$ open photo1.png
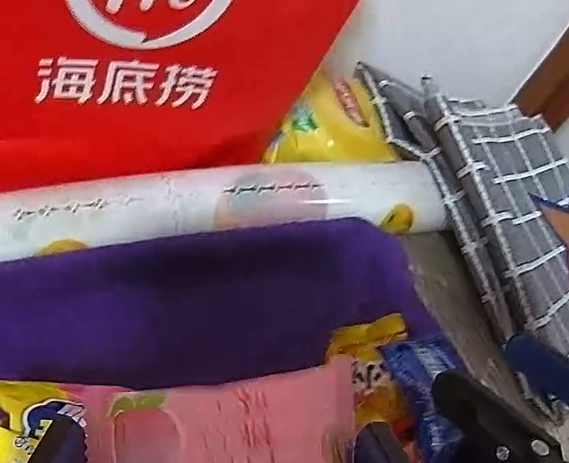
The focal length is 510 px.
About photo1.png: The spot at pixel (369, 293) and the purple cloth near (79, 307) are 0.183 m apart.
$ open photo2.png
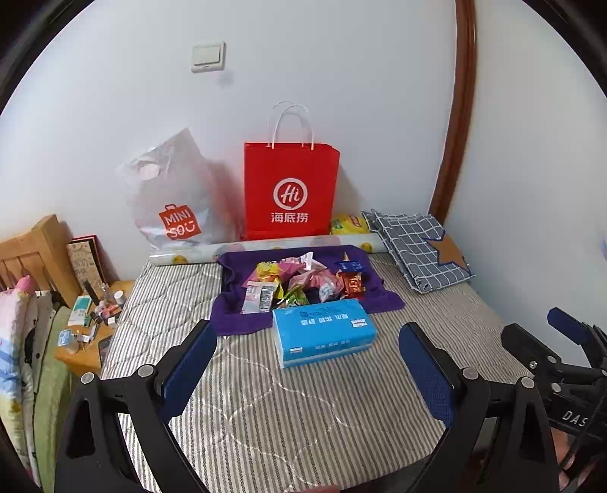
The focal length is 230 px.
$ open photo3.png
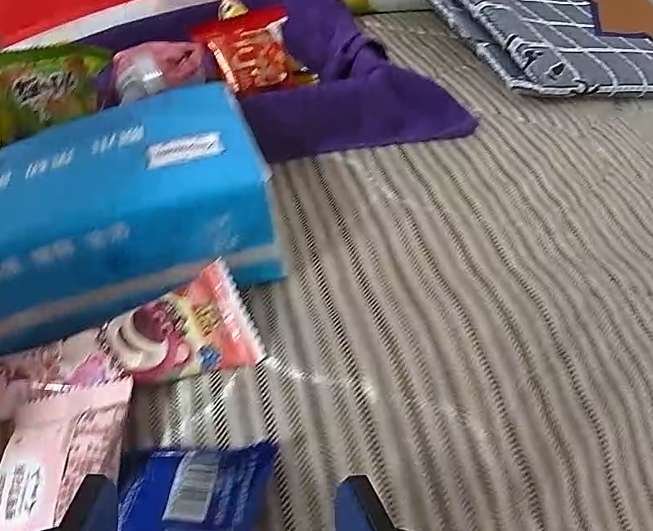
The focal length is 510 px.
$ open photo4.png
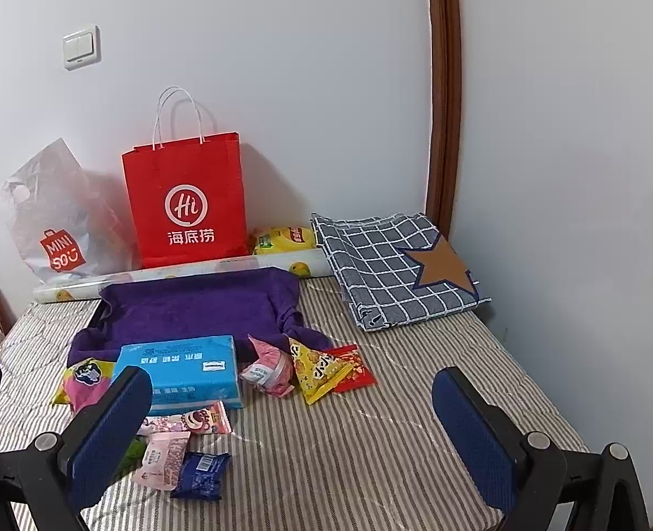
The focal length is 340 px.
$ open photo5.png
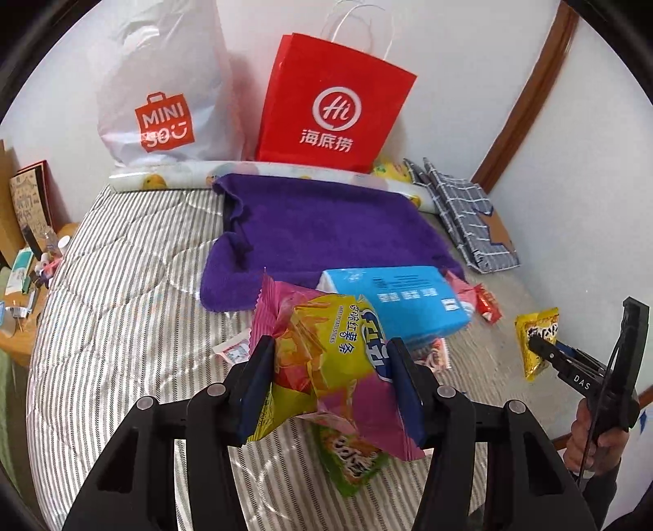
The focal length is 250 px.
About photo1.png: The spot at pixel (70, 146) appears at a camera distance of 0.267 m.
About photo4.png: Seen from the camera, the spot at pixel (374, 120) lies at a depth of 0.709 m.
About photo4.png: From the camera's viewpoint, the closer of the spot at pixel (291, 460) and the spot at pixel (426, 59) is the spot at pixel (291, 460).
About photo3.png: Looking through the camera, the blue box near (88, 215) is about 0.156 m away.
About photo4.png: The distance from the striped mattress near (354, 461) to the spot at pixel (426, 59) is 0.797 m.
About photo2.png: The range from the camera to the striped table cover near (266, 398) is 0.296 m.
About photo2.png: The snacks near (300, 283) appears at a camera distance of 0.448 m.
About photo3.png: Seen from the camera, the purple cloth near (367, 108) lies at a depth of 0.256 m.
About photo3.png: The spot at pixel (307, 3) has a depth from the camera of 0.368 m.
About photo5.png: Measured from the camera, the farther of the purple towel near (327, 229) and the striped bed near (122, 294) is the purple towel.
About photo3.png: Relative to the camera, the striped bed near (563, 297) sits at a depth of 0.195 m.
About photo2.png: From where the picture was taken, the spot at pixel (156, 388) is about 0.059 m away.
